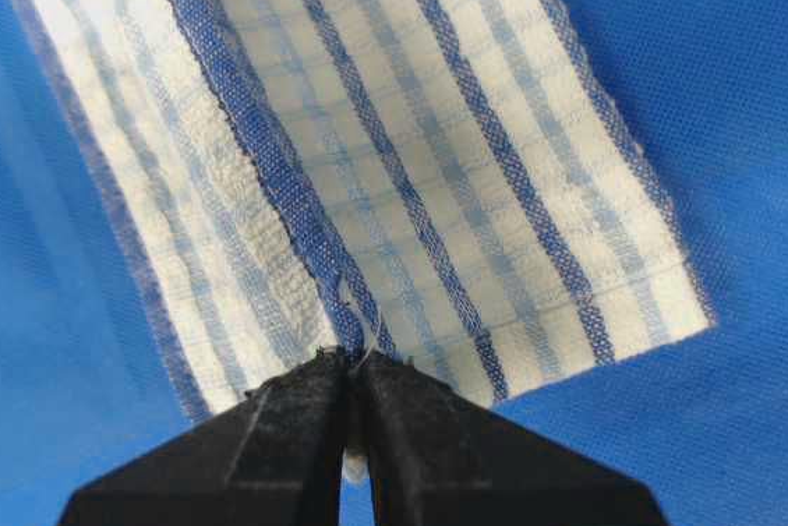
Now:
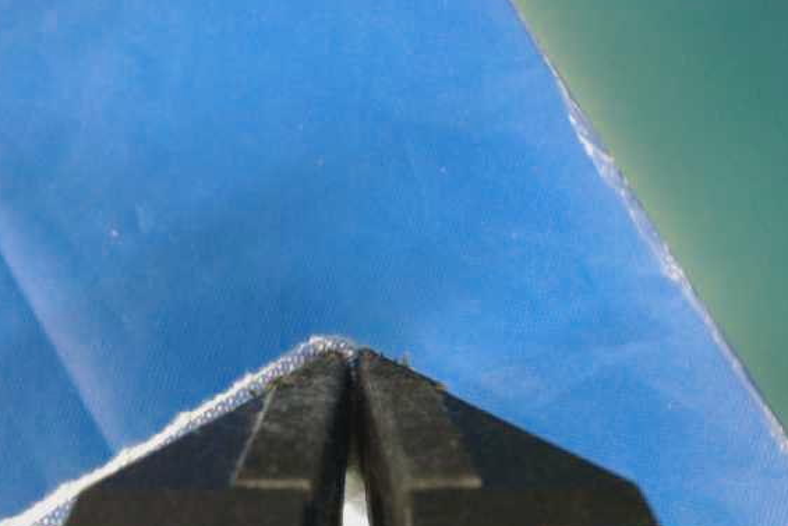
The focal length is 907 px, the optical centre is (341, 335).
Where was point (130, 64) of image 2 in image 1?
out of view
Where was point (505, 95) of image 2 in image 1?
out of view
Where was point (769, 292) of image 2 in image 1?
out of view
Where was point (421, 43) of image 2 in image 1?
out of view
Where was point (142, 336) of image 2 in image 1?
out of view
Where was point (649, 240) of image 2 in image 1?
out of view
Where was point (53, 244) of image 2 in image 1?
out of view
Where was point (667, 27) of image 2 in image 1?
out of view
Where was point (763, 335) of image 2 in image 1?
out of view
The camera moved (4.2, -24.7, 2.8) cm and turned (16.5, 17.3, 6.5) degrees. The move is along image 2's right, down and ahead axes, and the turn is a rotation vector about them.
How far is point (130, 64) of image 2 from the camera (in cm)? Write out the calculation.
In image 1: out of view, so can't triangulate
Depth by eye ≈ 27.9 cm
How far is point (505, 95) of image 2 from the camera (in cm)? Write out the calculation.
In image 1: out of view, so can't triangulate
Depth by eye ≈ 29.0 cm
